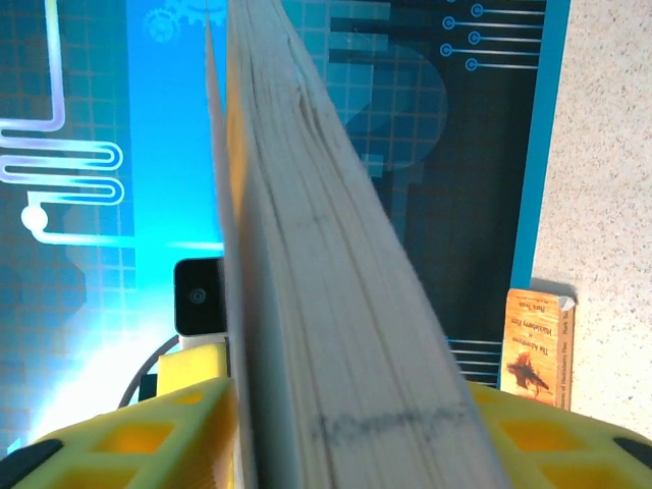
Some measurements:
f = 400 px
Which is farther away in this picture, the spot at (471, 329) or the spot at (382, 325)?
Answer:
spot at (471, 329)
Give me the depth of the spot at (512, 165). In millimetres, please. No need to be exact. Number only.
Answer:
610
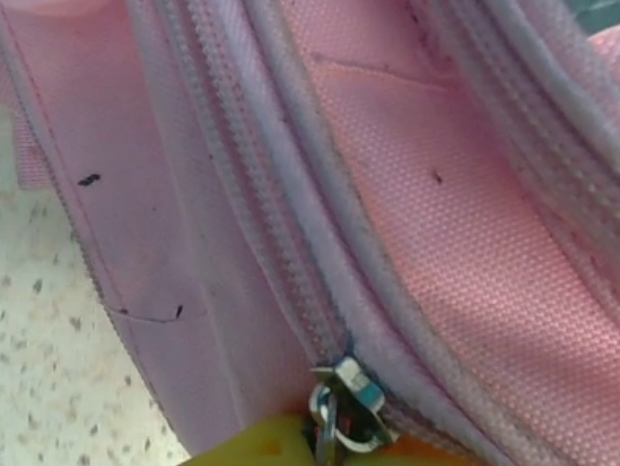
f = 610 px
Which is farther away in this picture, the spot at (24, 249) or the spot at (435, 103)?
Answer:
spot at (24, 249)
Give me the depth of the spot at (485, 216). In millimetres, please. No need to be exact. Number only.
Answer:
79
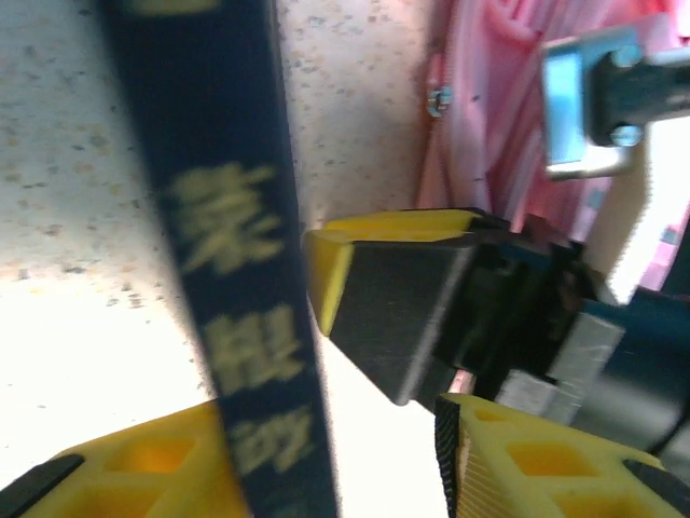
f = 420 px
Which is farther away in this picture, the spot at (63, 389) or the spot at (418, 448)?
Answer:
spot at (418, 448)
Give me the depth of the spot at (398, 436). In millimetres, please. No need to be exact. Number only.
Answer:
298
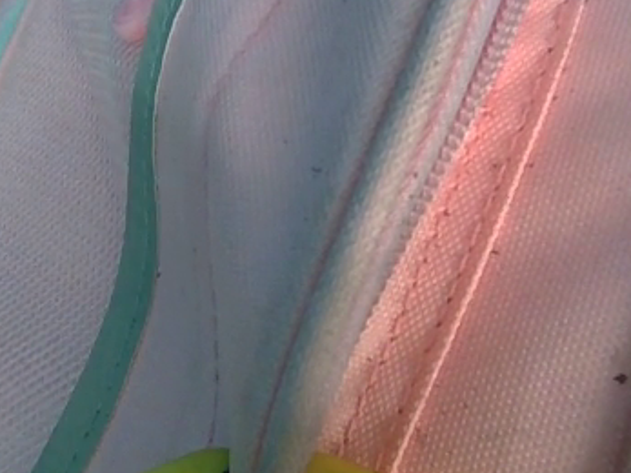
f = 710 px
Give me the depth of the spot at (319, 322). In millimetres, please. No need to be exact. Number only.
Answer:
78
